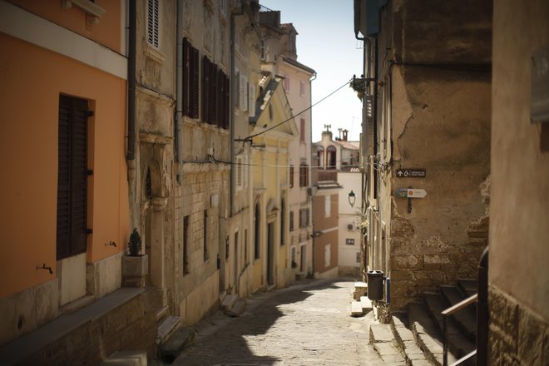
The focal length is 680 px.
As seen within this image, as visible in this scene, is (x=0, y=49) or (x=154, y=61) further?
(x=154, y=61)

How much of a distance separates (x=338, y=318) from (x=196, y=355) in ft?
20.7

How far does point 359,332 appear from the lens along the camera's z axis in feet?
47.6

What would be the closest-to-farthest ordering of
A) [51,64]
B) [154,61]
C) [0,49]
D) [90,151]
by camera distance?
[0,49] → [51,64] → [90,151] → [154,61]

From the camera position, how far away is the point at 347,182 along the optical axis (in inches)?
2116

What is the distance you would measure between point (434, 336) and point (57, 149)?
588 cm

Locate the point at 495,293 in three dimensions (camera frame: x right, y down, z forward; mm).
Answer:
(2084, 1040, 6402)

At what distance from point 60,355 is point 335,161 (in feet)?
158

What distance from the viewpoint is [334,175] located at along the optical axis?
165 feet

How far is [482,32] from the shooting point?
12.4 meters

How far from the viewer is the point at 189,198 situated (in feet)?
48.0

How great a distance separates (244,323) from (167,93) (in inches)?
251

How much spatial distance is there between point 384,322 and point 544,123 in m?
9.10

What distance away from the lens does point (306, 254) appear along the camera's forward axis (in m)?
41.7

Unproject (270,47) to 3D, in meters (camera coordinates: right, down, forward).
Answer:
(-0.21, -7.62, 38.25)

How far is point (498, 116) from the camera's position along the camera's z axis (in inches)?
253

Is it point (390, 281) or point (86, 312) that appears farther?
point (390, 281)

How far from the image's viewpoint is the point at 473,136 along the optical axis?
40.7 feet

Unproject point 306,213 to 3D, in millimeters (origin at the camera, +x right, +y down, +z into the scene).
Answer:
(1963, 1861, 41594)

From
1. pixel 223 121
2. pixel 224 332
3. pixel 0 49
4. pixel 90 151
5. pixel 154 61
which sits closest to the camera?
pixel 0 49

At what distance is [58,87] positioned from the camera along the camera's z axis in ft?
25.4

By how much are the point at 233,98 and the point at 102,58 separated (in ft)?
36.9

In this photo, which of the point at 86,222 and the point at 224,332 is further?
the point at 224,332
